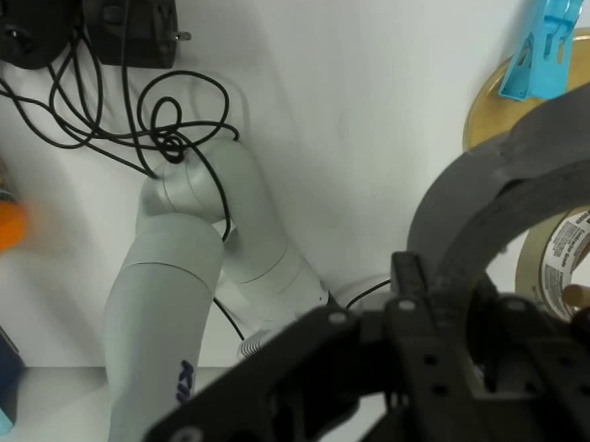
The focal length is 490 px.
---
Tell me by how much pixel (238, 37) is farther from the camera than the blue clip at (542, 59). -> approximately 9.1 centimetres
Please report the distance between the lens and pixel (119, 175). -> approximately 51.4 centimetres
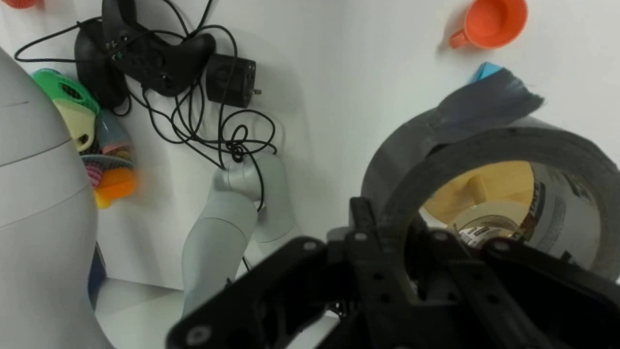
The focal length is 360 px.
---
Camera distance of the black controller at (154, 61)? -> approximately 47.0 centimetres
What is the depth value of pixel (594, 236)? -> approximately 14.2 centimetres
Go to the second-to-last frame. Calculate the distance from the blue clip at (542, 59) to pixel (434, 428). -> approximately 31.3 centimetres
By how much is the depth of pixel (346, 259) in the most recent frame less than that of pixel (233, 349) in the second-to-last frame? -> 53.5 centimetres
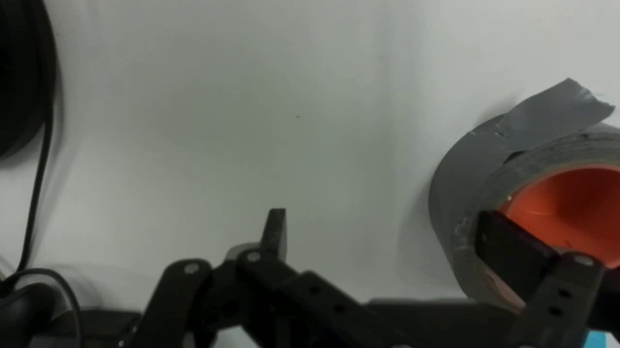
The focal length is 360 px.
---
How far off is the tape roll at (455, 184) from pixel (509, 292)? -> approximately 5.4 centimetres
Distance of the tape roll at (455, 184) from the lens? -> approximately 17.4 centimetres
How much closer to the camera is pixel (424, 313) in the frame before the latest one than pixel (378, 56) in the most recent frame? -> 9.1 centimetres
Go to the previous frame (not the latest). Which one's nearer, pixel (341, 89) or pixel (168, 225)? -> pixel (341, 89)
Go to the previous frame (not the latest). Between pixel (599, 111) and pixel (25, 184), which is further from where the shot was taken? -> pixel (599, 111)
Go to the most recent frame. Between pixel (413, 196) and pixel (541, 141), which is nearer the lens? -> pixel (541, 141)
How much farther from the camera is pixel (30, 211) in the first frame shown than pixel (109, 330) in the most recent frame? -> 33.3 centimetres
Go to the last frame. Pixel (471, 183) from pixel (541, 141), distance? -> approximately 3.2 centimetres
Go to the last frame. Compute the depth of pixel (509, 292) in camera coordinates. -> approximately 16.3 centimetres
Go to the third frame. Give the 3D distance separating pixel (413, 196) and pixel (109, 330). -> approximately 21.4 centimetres
